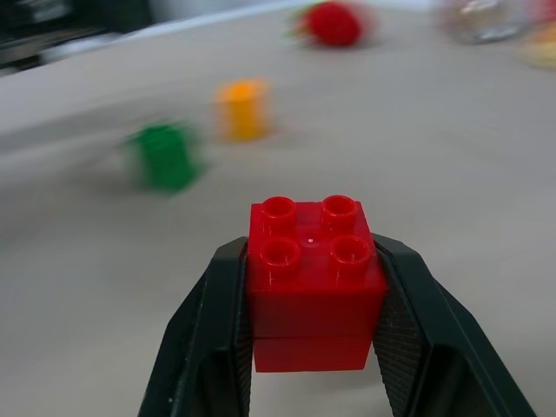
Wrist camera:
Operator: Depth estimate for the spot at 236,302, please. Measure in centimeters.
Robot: It's about 6.4 cm away.
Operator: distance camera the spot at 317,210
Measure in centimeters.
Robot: It's about 8.8 cm away.
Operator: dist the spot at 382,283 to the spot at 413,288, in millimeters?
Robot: 7 mm or so.
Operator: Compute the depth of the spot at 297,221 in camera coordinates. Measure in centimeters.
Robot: That's 8.5 cm.
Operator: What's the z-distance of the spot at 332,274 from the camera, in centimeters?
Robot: 7.3 cm, roughly.
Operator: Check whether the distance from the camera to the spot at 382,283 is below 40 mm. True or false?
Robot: False
